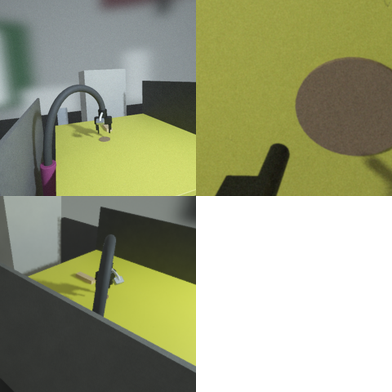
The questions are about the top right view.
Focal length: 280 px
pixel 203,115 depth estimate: 10.1 in
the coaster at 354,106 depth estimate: 8.3 in
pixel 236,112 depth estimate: 9.7 in
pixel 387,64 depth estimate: 7.5 in
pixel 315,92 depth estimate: 8.4 in
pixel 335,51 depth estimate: 7.7 in
